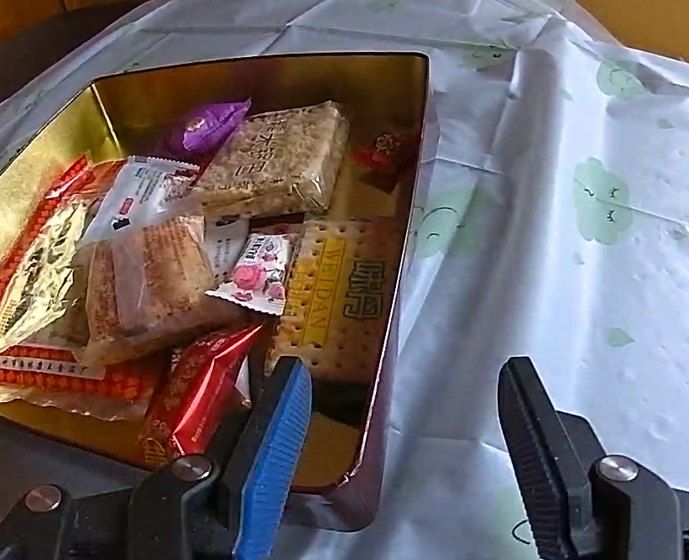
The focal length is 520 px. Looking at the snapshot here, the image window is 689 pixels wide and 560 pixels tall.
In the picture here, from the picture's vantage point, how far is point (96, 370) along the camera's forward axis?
0.731ft

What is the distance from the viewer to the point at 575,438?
80 millimetres

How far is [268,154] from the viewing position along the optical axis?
289mm

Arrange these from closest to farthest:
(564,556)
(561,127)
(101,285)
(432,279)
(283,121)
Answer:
(564,556), (101,285), (432,279), (561,127), (283,121)

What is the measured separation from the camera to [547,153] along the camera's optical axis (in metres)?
0.279

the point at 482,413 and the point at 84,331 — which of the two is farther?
the point at 84,331

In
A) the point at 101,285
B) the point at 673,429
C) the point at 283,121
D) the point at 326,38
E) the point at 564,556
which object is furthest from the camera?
the point at 326,38

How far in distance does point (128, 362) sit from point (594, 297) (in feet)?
0.733

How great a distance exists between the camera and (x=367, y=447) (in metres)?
0.155

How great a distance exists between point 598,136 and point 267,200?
221 mm

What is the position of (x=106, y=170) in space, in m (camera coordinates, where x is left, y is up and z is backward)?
(0.179, 0.077, -0.350)

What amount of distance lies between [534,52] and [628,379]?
26.7 centimetres

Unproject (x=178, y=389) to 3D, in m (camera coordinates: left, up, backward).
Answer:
(0.064, -0.043, -0.190)

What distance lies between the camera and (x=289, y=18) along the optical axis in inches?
19.42

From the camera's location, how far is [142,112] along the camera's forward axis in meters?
0.381

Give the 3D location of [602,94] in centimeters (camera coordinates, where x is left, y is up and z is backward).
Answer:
(-19.3, 13.8, -33.5)

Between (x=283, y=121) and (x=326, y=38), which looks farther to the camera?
(x=326, y=38)

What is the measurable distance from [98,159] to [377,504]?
1.101ft

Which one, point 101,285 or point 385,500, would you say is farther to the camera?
point 101,285

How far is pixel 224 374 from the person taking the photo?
0.642ft

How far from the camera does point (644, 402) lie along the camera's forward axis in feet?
0.632

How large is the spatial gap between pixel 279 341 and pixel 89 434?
10.4 cm

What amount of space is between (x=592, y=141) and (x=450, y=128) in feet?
0.315
